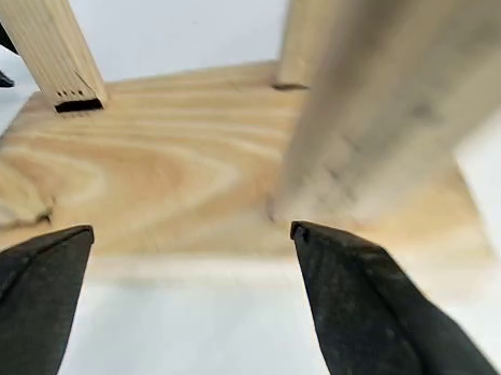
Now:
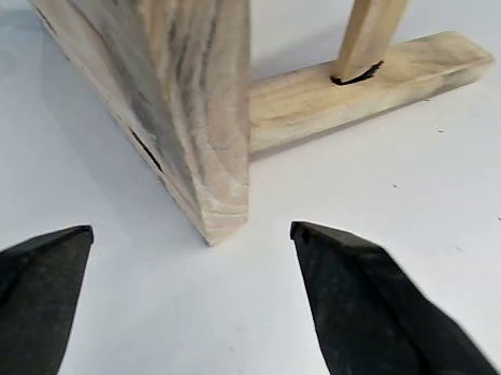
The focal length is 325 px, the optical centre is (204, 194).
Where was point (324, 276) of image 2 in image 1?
on the gripper
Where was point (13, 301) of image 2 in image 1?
on the gripper
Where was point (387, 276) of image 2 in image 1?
on the gripper
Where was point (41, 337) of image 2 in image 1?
on the gripper
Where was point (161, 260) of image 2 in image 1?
out of view
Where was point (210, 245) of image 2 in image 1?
hidden
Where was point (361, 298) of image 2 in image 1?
on the gripper
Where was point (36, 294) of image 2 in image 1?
on the gripper
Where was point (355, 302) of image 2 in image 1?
on the gripper
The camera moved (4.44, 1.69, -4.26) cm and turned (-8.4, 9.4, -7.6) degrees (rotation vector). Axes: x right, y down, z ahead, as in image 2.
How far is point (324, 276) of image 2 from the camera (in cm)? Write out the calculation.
In image 1: it moves with the camera, so can't triangulate
Depth: about 8.2 cm
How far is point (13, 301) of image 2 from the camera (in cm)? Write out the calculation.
In image 1: it moves with the camera, so can't triangulate
Depth: about 6.2 cm
